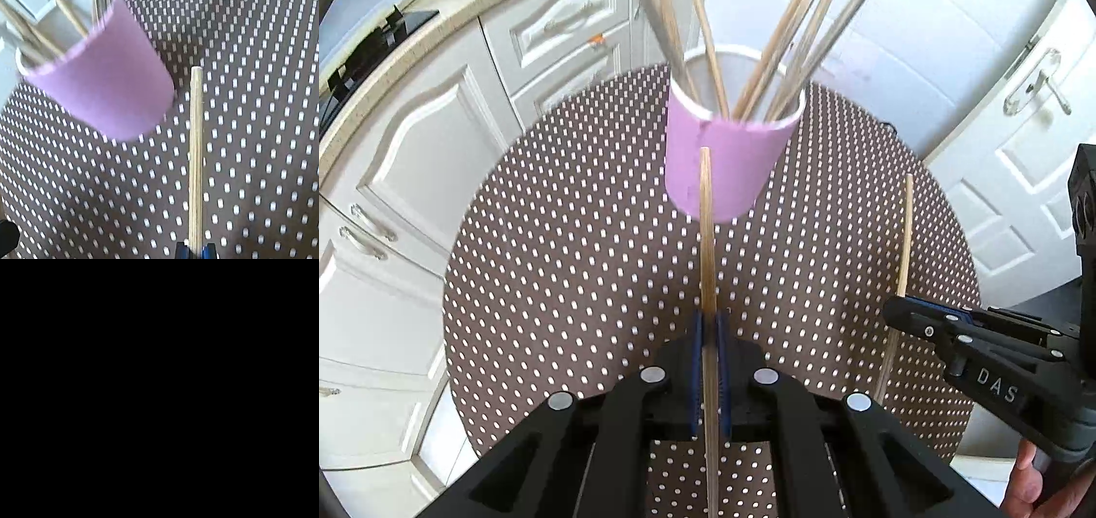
Q: In this picture, how far from the camera is the spot at (216,101)?
(a) 22.4 centimeters
(b) 13.3 centimeters
(c) 7.9 centimeters
(d) 4.7 centimeters
A: a
Q: How far into the scene is the spot at (162,71), counting from the camera?
(a) 49.1 centimeters
(b) 22.4 centimeters
A: b
Q: Could you tell me how far apart the spot at (228,62) and the spot at (154,184) really are?
(a) 11.9 centimeters
(b) 25.3 centimeters
A: a
Q: What is the distance between the spot at (274,110) and the spot at (73,212), measured point to point?
(a) 11.6 centimeters
(b) 18.6 centimeters
A: b
Q: Work out how far the spot at (73,212) is from the camera's viewpoint.
(a) 15.1 centimeters
(b) 23.5 centimeters
(c) 9.7 centimeters
A: b
Q: the spot at (228,62) vs the spot at (274,110), which is further away
(a) the spot at (228,62)
(b) the spot at (274,110)
A: a
Q: Could you estimate how far the spot at (271,96) is from the camera?
(a) 20.8 centimeters
(b) 5.0 centimeters
(c) 10.2 centimeters
(d) 42.5 centimeters
A: a
